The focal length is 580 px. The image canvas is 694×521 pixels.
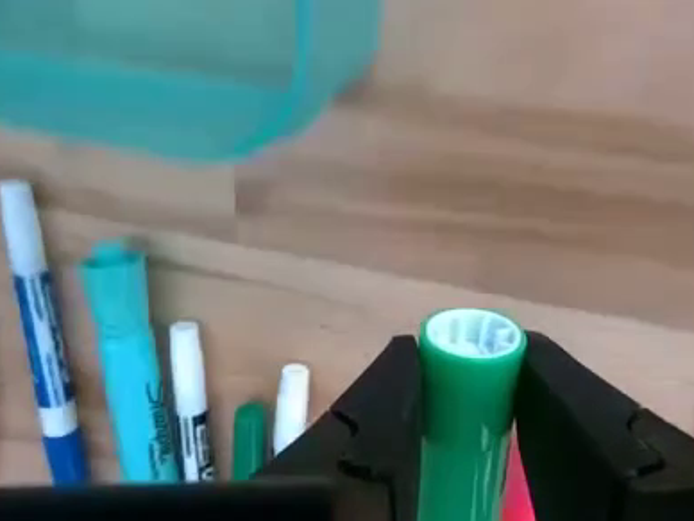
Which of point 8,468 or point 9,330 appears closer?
point 9,330

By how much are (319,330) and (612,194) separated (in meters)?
0.095

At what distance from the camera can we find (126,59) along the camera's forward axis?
0.173 metres

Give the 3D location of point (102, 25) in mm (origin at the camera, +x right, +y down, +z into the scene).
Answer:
(-68, -66, 172)

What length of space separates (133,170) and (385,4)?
91 millimetres

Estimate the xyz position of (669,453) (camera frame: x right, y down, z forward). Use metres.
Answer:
(0.035, 0.021, 0.059)

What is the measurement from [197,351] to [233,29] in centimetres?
9.9

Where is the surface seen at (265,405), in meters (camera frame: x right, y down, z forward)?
(-0.026, 0.048, 0.198)

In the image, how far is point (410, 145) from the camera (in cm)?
15.6

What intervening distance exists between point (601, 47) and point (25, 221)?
17.7 centimetres

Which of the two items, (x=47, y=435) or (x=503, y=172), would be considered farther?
(x=47, y=435)

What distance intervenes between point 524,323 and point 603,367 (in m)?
0.026

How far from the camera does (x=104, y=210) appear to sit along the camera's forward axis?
0.192 m

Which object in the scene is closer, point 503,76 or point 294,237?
point 503,76

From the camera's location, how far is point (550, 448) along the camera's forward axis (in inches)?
3.06

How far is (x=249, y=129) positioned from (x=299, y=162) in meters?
0.017

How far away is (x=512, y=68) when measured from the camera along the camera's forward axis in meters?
0.142

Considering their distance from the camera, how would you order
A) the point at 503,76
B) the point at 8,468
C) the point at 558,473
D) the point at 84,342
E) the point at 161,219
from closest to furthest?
1. the point at 558,473
2. the point at 503,76
3. the point at 161,219
4. the point at 84,342
5. the point at 8,468

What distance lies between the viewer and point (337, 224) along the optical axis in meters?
0.170

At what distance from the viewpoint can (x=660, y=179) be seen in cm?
13.9

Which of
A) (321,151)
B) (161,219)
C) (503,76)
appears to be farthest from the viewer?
(161,219)

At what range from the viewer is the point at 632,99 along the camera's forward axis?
5.34 inches

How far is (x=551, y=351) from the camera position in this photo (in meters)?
0.093
